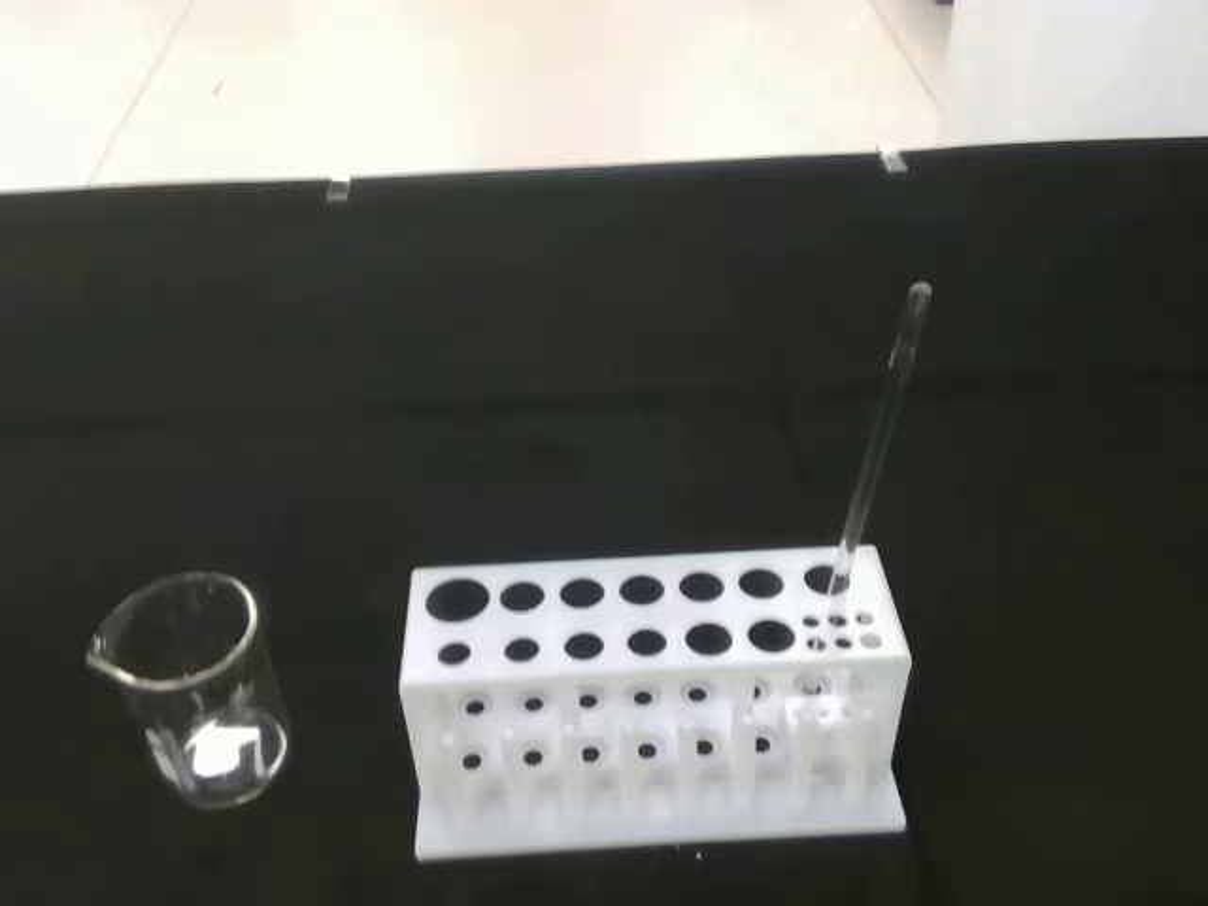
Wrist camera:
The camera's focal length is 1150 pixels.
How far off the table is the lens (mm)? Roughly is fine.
495
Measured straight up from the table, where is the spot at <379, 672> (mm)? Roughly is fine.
0
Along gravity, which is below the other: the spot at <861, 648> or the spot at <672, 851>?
spot at <672, 851>
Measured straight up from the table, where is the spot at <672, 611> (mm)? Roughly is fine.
86
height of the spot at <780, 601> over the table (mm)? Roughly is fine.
86
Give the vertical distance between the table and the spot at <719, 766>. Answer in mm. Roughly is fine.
17
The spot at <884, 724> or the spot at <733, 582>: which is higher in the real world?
spot at <733, 582>
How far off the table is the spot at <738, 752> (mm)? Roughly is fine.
33
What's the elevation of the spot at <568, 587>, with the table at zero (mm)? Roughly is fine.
84
